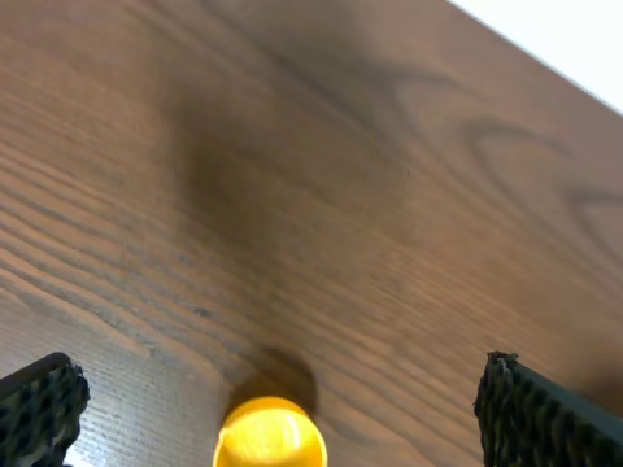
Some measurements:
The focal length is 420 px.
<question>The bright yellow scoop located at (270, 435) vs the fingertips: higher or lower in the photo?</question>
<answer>Lower.</answer>
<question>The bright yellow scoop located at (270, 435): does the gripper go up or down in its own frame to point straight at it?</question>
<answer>Down.</answer>
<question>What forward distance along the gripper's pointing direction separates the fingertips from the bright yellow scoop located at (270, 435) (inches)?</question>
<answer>4.4 in.</answer>
